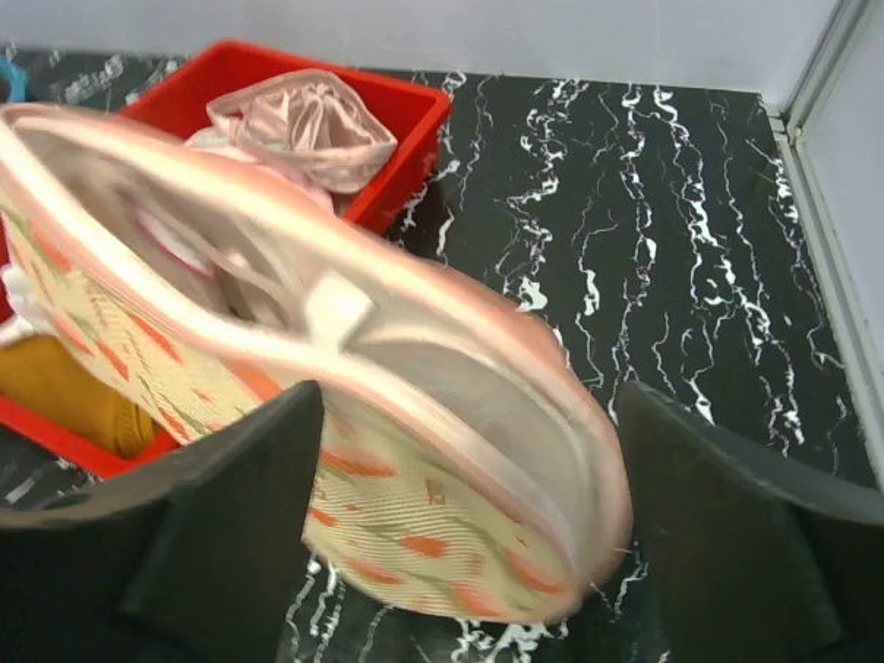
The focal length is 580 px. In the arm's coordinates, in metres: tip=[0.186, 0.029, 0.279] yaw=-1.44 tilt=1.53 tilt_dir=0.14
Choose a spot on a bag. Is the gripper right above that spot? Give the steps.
Bag: pixel (499, 479)
Spot straight below the gripper: (483, 609)
Offset right in the image ~ 0.008 m
Offset up in the image ~ -0.012 m, after correcting for the viewing angle (in raw pixels, the point is above the landing spot)
Image right, in the arm's axes = (cos(yaw), sin(yaw)) = (cos(-1.44), sin(-1.44)) = (0.130, -0.991)
Image up, in the arm's axes = (-sin(yaw), cos(yaw)) = (0.991, 0.130)
Move = offset right * image right + offset up * image up = 0.008 * (0.130, -0.991) + (-0.012) * (0.991, 0.130) = (-0.011, -0.009) m
Goal = tip + move = (0.186, 0.029) + (-0.011, -0.009) = (0.175, 0.020) m
Distance to move = sqrt((-0.011)**2 + (-0.009)**2) = 0.014 m
Lined up (within 0.02 m)? 0.014 < 0.02, so yes
